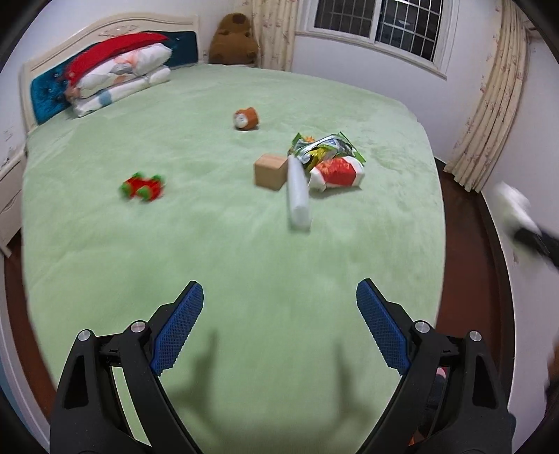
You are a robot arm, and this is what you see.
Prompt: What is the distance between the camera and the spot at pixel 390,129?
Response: 54.5 centimetres

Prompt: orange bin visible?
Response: no

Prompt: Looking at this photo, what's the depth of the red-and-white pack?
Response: 25.9 centimetres

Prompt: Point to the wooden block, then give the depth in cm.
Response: 269,171, 26.0 centimetres

